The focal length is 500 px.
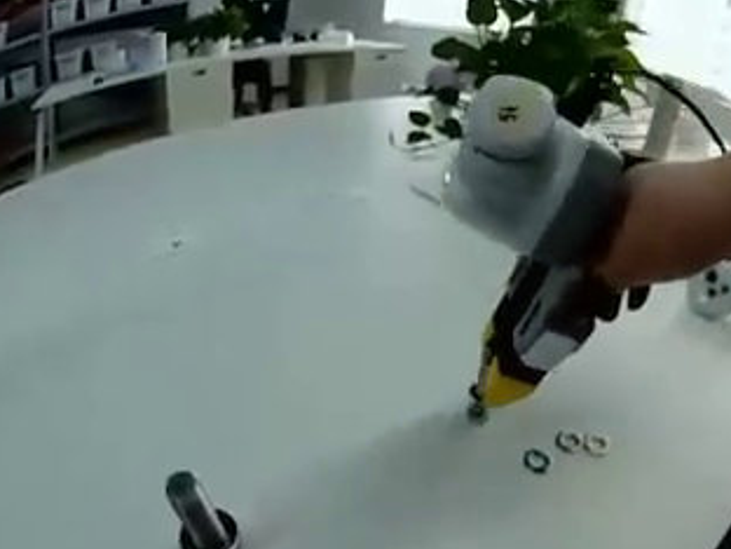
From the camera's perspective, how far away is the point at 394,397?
35.6 centimetres

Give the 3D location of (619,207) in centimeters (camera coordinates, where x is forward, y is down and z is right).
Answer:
(21.5, -3.6, 11.9)

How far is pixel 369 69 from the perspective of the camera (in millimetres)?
3355

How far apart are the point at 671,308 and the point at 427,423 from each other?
1.089 ft

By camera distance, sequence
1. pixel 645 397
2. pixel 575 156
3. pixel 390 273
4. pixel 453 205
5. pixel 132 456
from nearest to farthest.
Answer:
1. pixel 575 156
2. pixel 453 205
3. pixel 132 456
4. pixel 645 397
5. pixel 390 273

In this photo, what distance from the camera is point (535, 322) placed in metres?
0.252

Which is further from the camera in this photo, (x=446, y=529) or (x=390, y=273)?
(x=390, y=273)

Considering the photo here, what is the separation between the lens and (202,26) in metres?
3.068

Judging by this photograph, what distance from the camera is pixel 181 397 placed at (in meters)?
0.358

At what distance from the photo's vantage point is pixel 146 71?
268.9 centimetres

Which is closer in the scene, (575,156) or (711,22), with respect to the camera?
(575,156)

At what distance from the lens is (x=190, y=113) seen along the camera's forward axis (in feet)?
9.302

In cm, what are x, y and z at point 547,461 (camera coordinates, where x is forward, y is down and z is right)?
(30.0, 12.4, 12.1)

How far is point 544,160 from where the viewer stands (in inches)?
7.91

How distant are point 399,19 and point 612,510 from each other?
14.472ft

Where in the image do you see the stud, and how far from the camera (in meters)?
(200,519), 0.221 meters

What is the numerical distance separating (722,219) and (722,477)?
0.738 feet

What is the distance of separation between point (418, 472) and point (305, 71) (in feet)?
12.553
